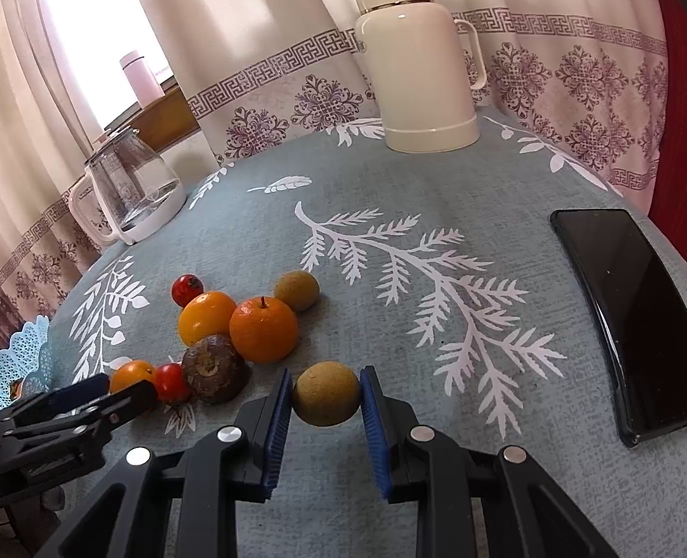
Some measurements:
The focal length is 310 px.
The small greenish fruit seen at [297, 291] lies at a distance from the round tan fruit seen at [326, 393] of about 9.1 cm.
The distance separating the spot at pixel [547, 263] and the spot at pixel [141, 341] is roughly 33.0 cm.
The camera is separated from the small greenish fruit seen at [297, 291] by 18.8 cm.
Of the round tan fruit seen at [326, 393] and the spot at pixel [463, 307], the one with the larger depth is the spot at pixel [463, 307].
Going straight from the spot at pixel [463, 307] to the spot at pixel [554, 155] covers 22.2 cm.
